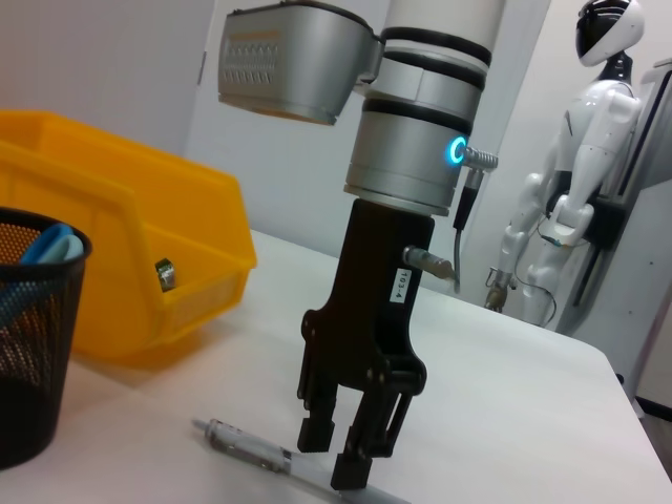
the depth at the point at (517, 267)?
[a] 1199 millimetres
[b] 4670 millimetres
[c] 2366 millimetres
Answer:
[c] 2366 millimetres
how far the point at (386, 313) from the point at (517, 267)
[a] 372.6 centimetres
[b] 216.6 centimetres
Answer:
[b] 216.6 centimetres
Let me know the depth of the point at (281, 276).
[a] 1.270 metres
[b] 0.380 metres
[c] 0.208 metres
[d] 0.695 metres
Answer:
[d] 0.695 metres
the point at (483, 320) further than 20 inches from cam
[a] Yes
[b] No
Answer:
[a] Yes
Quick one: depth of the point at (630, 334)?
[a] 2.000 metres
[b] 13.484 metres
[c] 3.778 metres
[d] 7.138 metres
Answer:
[a] 2.000 metres
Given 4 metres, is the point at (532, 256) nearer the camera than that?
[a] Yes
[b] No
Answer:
[a] Yes
